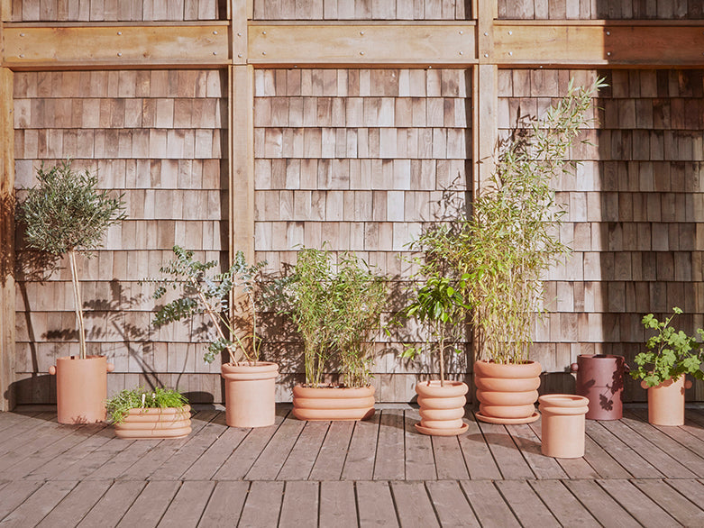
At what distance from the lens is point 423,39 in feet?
15.1

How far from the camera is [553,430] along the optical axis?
11.2ft

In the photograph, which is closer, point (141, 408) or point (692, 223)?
point (141, 408)

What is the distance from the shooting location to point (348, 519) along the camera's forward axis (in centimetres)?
262

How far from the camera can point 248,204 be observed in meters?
4.62

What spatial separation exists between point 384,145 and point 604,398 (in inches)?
82.4

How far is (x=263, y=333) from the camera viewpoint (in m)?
4.69

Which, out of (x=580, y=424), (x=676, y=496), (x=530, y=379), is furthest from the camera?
(x=530, y=379)

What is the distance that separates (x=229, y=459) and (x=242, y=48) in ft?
8.58

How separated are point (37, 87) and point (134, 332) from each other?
1.74 metres

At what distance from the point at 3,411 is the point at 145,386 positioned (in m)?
0.90

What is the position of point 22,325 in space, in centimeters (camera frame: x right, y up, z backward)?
(-217, -41, -475)

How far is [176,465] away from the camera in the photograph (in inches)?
132

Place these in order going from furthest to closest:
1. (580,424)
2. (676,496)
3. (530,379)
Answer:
(530,379)
(580,424)
(676,496)

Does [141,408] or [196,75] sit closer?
[141,408]

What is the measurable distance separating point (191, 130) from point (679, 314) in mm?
3432

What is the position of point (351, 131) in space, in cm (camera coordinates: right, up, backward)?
(-1, 88, -470)

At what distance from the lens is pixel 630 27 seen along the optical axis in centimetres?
458

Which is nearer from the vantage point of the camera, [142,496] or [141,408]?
[142,496]

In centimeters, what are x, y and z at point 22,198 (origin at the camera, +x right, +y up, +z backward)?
(-217, 43, -475)

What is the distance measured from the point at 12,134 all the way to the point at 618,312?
13.6ft

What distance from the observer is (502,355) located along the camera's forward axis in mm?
4432

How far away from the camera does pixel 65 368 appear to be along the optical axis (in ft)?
13.9
